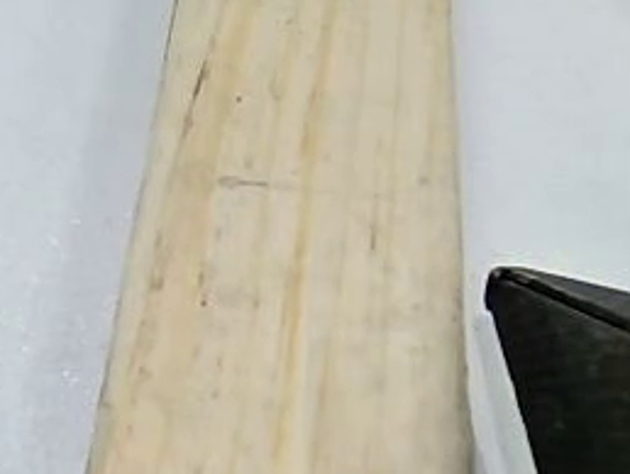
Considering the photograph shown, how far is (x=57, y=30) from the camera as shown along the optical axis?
0.12 metres

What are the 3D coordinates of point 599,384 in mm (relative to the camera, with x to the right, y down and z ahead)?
(28, 15, 77)

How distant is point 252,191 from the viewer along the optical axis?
0.08 metres

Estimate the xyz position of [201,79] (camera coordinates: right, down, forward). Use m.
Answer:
(-0.014, -0.019, 0.089)

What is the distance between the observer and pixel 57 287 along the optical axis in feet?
0.32

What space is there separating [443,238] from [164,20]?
0.217ft

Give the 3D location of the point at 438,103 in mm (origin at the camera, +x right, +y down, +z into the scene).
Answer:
(15, -16, 93)

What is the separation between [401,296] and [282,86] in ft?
0.10

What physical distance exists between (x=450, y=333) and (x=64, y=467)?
0.05m

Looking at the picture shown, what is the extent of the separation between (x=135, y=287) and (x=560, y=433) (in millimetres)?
49

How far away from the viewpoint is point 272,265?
0.08 meters

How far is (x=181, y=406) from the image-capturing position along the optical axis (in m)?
0.07

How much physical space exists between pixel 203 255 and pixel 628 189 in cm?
7.8

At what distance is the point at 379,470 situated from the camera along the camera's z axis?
0.07 metres

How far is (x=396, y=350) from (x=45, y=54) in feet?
0.25

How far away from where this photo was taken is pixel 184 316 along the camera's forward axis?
0.07 metres

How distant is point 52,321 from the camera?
3.80 inches

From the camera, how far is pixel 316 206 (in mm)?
83

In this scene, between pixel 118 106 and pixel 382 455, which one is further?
pixel 118 106
